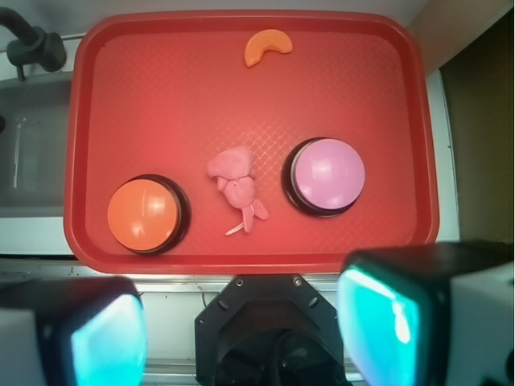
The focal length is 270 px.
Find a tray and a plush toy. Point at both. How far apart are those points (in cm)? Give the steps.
Tray: at (160, 80), depth ≈ 30.6 cm
Plush toy: at (238, 191), depth ≈ 26.6 cm
Offset across the image ≈ 16.1 cm
Depth offset = 30.6 - 26.6 = 4.0 cm
Distance = √(offset across the image² + depth offset²) = √(16.1² + 4.0²) = 16.6 cm
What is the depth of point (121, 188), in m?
0.25
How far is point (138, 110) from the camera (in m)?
0.30
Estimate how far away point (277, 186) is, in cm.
29.9
